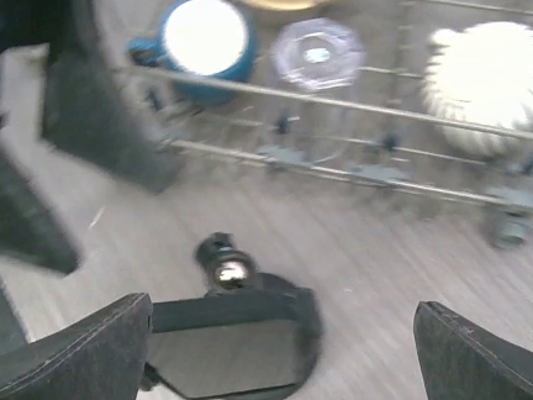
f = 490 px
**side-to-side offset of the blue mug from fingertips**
Left: 0.063 m

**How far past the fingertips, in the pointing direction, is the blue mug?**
0.288 m

